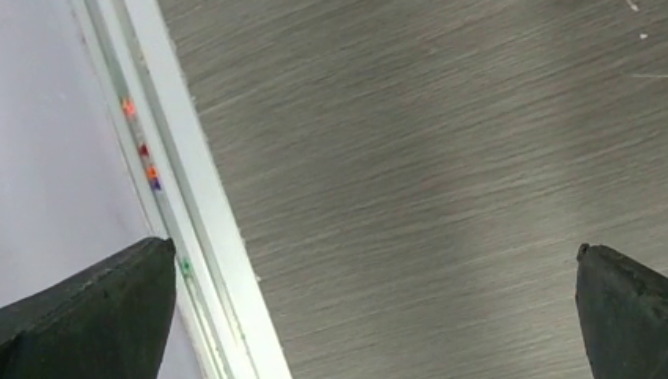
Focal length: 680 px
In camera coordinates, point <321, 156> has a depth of 383 millimetres.
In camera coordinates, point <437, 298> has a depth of 372 millimetres.
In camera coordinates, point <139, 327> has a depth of 132 millimetres.
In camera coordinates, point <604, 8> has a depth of 322 millimetres.
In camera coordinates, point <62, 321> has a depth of 102 millimetres.
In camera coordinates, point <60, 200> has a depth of 408 millimetres.
